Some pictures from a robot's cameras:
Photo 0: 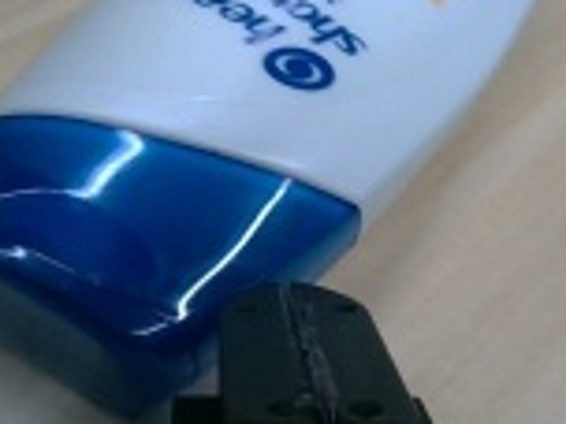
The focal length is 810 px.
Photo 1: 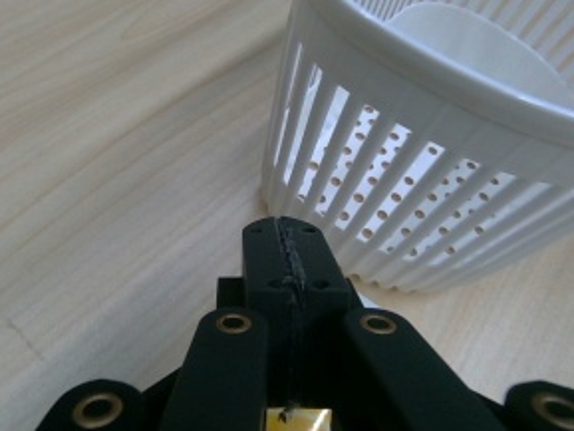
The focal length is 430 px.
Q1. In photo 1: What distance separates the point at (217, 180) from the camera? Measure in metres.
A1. 0.181 meters.

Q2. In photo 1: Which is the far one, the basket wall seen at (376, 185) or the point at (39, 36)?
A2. The point at (39, 36).

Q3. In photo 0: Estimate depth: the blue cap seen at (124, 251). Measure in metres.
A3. 0.106 meters.

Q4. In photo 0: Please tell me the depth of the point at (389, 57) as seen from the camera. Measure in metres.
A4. 0.128 meters.

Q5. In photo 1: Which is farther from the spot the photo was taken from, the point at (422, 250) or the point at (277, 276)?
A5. The point at (422, 250).

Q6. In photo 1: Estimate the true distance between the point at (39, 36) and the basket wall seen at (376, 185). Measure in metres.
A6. 0.185 meters.

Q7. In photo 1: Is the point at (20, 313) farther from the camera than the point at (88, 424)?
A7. Yes.

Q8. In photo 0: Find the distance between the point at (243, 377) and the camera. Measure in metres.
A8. 0.082 meters.

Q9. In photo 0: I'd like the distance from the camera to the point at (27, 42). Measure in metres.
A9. 0.156 meters.

